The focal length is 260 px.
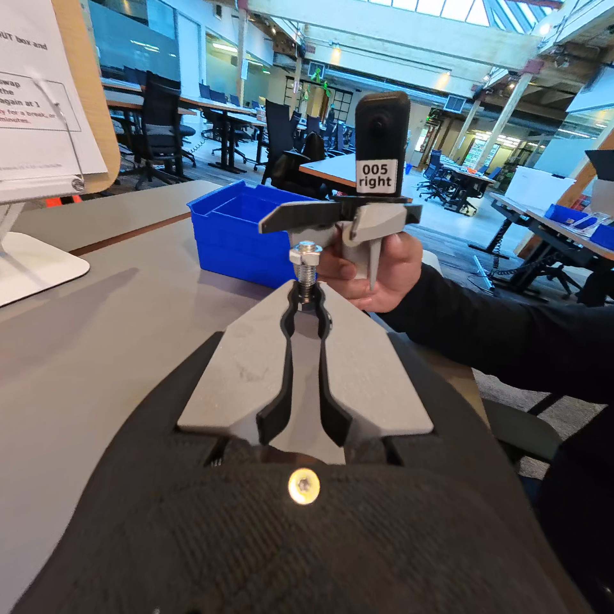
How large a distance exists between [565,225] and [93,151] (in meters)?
2.892

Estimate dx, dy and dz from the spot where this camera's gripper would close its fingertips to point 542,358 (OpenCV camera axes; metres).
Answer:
(0.298, 0.079, 0.172)

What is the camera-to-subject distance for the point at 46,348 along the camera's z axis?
24.8 centimetres

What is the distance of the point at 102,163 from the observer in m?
0.301

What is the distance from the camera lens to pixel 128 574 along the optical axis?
4.0 centimetres

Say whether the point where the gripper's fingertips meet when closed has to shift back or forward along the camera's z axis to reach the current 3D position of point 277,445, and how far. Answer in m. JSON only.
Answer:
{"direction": "forward", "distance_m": 0.070}

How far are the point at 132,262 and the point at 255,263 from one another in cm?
18.6

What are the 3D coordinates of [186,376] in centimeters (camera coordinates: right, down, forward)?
(-3.6, 2.1, 7.7)

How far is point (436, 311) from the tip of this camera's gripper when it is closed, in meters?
0.249

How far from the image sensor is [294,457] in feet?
0.715

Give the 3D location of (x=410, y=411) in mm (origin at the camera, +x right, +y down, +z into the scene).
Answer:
(27, 27, 68)

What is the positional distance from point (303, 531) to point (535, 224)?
3.122m

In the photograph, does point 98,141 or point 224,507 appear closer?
point 224,507

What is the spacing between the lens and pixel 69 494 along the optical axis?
0.556ft

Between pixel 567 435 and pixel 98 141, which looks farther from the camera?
pixel 567 435

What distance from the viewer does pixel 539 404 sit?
972 millimetres

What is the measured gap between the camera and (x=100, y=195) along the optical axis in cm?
238.1

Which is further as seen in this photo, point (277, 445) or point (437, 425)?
point (277, 445)

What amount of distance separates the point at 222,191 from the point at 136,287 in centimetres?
21.3

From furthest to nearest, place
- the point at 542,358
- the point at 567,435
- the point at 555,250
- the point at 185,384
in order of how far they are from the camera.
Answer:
the point at 555,250, the point at 567,435, the point at 542,358, the point at 185,384

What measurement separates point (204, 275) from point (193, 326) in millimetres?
117

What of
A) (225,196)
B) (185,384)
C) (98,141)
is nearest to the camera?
(185,384)

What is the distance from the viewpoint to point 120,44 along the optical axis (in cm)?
482.6

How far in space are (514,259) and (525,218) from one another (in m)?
1.306

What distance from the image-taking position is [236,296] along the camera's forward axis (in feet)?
1.238

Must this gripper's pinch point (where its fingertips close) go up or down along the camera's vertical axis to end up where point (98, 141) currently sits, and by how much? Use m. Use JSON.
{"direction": "up", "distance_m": 0.176}

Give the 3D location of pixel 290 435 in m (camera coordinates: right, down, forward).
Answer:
(-0.015, 0.116, 0.232)
